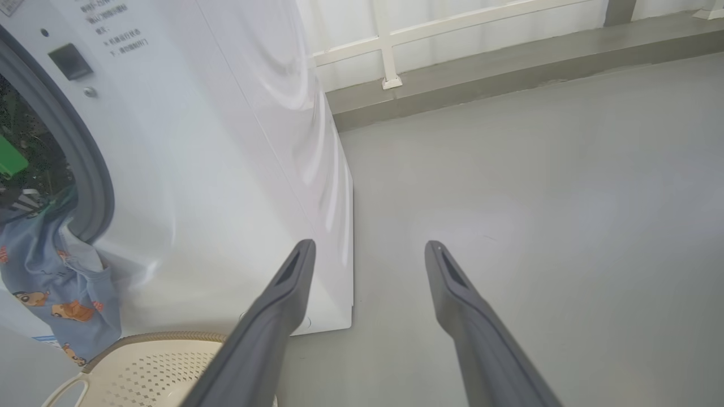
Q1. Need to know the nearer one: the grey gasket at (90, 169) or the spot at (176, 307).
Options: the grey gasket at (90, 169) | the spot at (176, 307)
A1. the grey gasket at (90, 169)

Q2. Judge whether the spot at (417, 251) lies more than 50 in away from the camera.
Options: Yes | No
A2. No

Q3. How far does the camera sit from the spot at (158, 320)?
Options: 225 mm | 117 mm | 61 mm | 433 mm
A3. 433 mm

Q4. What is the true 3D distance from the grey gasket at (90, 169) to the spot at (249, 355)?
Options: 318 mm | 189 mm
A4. 318 mm

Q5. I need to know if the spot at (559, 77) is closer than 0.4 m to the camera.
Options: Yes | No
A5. No

